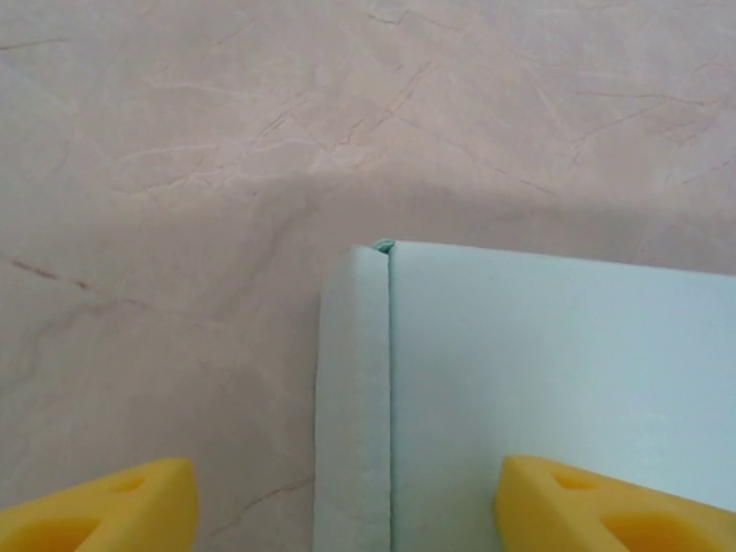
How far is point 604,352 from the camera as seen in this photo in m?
0.102

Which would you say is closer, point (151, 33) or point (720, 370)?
point (720, 370)

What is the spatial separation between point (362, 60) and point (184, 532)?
13.2 cm

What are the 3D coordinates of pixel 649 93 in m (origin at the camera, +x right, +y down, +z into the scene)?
(0.099, -0.064, 0.189)

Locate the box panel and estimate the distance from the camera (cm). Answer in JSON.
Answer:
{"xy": [562, 393], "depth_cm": 9.7}

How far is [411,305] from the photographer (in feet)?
0.309

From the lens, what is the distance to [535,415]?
0.310 feet

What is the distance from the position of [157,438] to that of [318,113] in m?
0.095

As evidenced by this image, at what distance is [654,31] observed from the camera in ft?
0.648

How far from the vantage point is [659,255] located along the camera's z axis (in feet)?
0.564

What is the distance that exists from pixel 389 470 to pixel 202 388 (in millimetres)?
56

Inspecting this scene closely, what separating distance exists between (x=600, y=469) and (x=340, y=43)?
131 mm

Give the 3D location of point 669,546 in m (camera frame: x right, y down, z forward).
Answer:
(0.041, 0.036, 0.071)

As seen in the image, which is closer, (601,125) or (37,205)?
(37,205)

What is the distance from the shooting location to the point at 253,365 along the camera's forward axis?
0.126m

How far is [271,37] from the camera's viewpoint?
14.9 cm

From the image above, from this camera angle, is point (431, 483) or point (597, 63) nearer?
point (431, 483)

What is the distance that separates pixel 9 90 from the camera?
12.4cm
